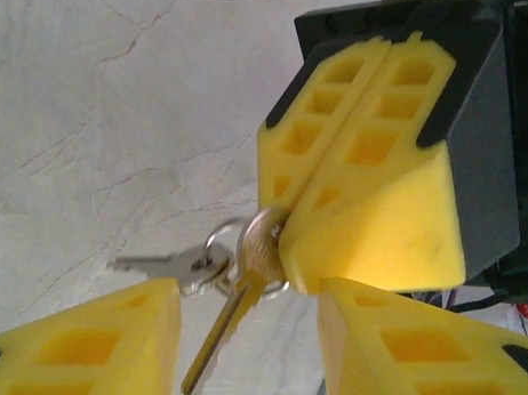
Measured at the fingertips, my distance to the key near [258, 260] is 1.0 centimeters.
